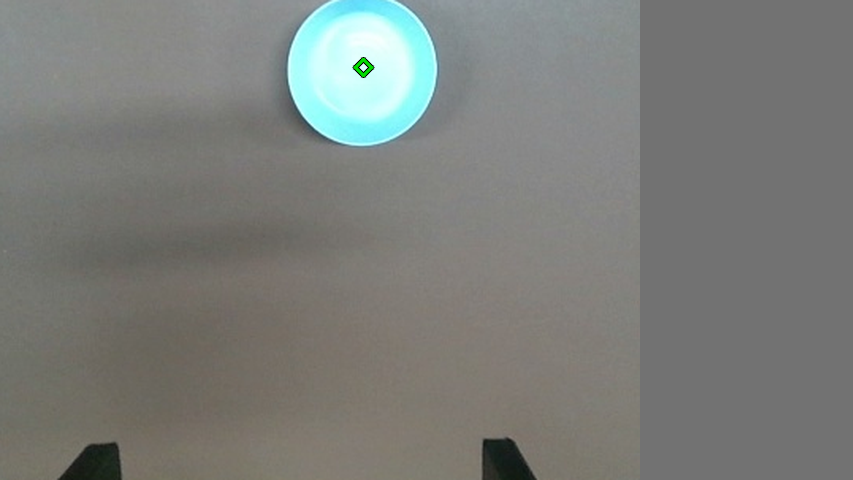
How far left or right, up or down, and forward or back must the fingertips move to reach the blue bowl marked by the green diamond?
Right: 3.2 cm, up: 15.4 cm, forward: 38.0 cm
